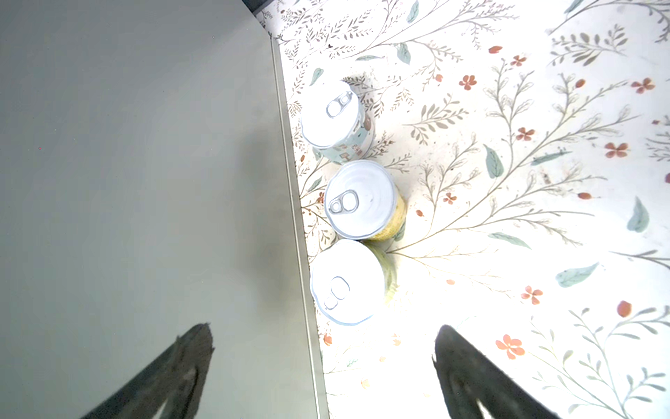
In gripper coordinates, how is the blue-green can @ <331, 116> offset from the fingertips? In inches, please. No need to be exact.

1 to the right, 2 up, 9 forward

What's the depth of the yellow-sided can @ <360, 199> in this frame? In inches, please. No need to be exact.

9

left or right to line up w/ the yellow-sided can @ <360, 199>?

right

